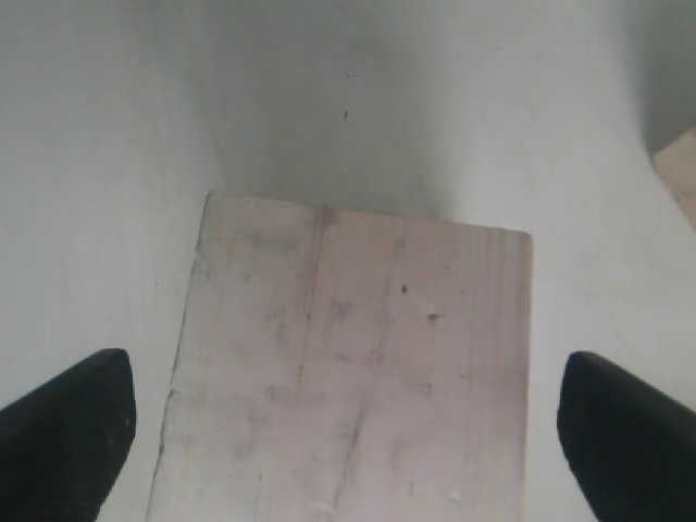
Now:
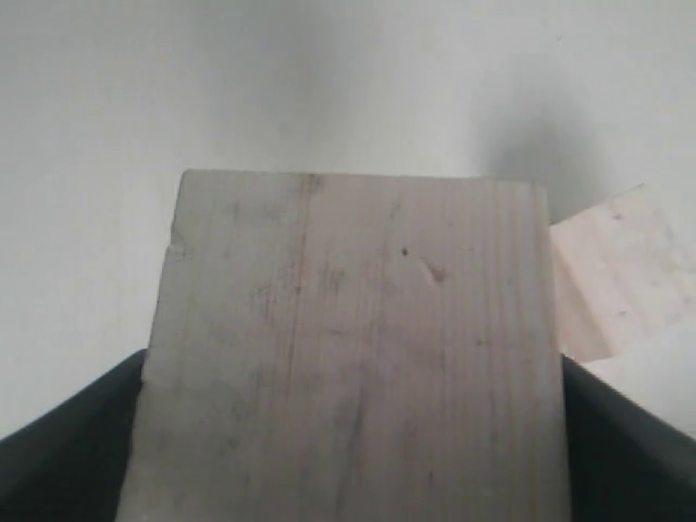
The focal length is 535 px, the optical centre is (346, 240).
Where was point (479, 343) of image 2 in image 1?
moved
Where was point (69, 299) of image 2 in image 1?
[105, 243]
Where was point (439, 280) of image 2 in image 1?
moved
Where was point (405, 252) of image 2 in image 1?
moved
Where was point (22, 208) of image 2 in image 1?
[41, 139]
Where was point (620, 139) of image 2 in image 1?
out of view
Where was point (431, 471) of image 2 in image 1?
moved
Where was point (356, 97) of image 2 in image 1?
out of view
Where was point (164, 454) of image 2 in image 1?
moved
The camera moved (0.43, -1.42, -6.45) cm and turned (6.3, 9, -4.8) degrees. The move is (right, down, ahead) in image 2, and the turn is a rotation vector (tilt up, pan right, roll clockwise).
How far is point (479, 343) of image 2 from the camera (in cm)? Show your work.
In image 1: it moved, so can't triangulate
Depth ≈ 10.1 cm
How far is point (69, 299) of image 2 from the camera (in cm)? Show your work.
In image 1: (105, 243)
Lens distortion: small
Corrected for the turn = (105, 243) rotated by (-6.3, -9, 4.8) degrees = (-8, 279)
Shift in x = -8 - 69 = -77 px
Pixels from centre = -8 - 346 = -354 px
Depth = (focal length * move right - pixels from centre * move ahead) / shift = (535 * 0.43 - (-354) * (-6.45)) / (-77) = (230.05 - 2283.3) / (-77) = -2053.25 / (-77) = 26.7 cm
